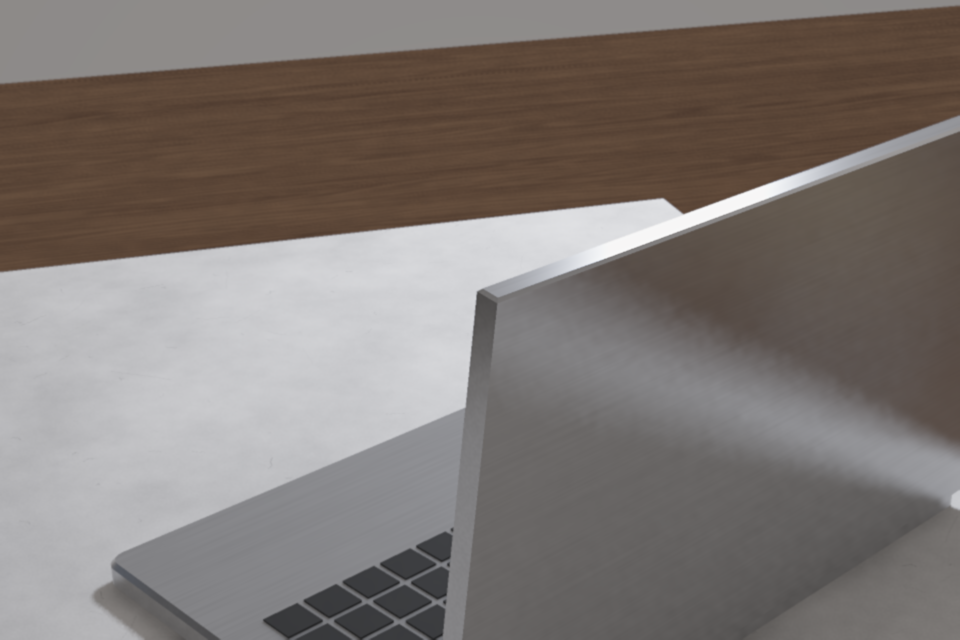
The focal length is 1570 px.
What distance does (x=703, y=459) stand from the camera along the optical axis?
51.6 centimetres

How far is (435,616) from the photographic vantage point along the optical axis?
59.2 centimetres

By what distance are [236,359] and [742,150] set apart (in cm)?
331.4

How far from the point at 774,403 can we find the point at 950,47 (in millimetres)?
4780

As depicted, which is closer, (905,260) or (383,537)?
(905,260)

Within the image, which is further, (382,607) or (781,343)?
(382,607)

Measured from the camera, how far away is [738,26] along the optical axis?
5.331 metres

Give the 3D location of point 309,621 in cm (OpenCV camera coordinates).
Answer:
(-6.4, 11.3, 59.0)

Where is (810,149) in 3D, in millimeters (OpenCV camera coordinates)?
(847, -437, 4024)

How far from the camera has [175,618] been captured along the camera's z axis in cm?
60.1

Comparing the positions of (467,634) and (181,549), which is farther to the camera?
(181,549)

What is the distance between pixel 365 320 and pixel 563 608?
0.414 metres

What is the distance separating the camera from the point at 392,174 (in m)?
3.880

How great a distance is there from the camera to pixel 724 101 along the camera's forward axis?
4458 millimetres

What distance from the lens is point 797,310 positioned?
51.7 cm

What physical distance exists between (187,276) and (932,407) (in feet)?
1.604

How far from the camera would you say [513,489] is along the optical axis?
44.7cm

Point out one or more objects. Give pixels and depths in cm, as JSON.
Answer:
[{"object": "laptop", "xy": [634, 437], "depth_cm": 48.0}]
